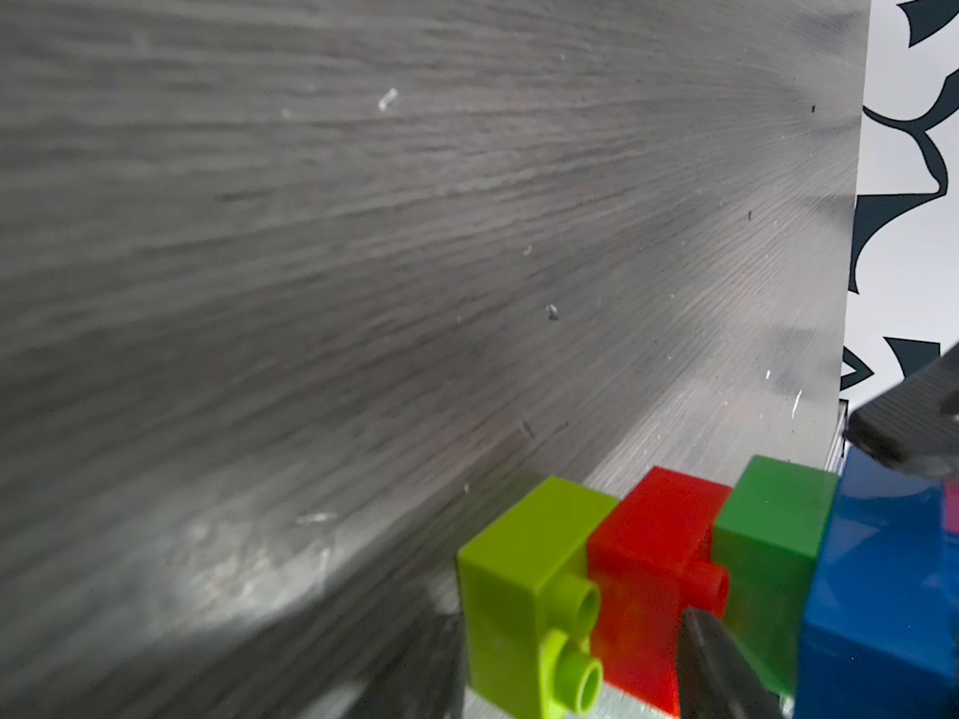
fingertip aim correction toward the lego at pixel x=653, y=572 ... 1.6 cm right and 1.4 cm up
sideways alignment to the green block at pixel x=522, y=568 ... 0.6 cm left
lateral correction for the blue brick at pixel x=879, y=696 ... Right
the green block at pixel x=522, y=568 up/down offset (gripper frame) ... 1.5 cm up
